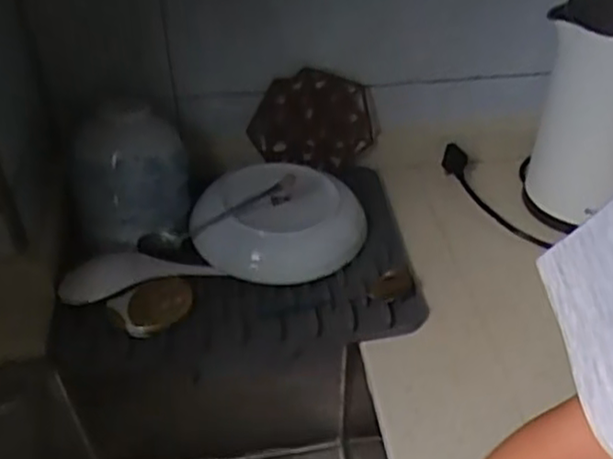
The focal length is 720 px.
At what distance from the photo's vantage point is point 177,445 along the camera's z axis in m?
0.871

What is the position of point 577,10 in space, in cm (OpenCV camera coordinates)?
(26.7, -21.6, 69.7)

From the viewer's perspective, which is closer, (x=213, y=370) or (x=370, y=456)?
(x=213, y=370)

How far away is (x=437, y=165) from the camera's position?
0.858 meters

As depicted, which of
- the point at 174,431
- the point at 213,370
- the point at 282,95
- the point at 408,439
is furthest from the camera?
the point at 174,431

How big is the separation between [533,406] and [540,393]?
0.014 meters

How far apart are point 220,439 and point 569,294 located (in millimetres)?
606

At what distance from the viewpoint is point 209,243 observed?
28.64 inches

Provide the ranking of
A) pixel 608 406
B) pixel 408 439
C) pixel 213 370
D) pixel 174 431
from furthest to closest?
1. pixel 174 431
2. pixel 213 370
3. pixel 408 439
4. pixel 608 406

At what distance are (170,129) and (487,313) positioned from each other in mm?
377

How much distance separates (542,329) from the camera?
655 millimetres

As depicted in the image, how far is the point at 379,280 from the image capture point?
0.723 metres

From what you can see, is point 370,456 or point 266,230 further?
point 370,456

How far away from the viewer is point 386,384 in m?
0.640

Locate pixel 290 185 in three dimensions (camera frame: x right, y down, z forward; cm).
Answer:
(-1.6, -4.6, 75.0)

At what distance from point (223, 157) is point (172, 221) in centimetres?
9.7

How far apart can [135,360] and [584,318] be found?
1.446 ft

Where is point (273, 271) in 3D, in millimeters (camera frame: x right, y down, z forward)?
(-33, 41, 715)

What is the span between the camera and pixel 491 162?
889 millimetres

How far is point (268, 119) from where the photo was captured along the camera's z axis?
80.3cm

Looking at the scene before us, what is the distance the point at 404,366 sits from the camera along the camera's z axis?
25.73 inches

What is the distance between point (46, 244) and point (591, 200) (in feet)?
1.872

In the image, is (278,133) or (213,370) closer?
(213,370)
